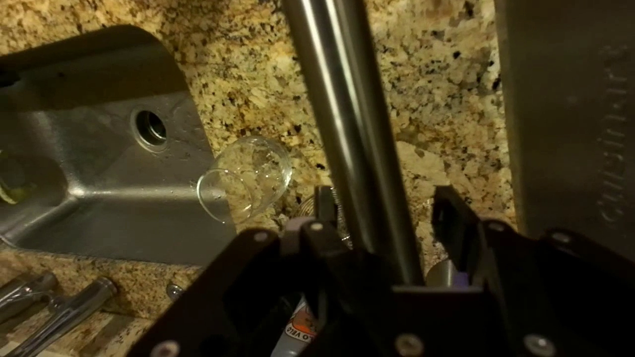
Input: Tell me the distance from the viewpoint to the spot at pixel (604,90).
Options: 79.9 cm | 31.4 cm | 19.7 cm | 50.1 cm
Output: 31.4 cm
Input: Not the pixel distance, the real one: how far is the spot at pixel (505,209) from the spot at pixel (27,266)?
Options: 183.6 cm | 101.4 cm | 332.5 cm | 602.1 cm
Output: 101.4 cm
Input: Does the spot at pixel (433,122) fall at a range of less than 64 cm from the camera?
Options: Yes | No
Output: Yes
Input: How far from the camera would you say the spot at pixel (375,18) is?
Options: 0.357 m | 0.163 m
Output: 0.357 m
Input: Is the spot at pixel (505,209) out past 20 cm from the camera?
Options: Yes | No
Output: Yes
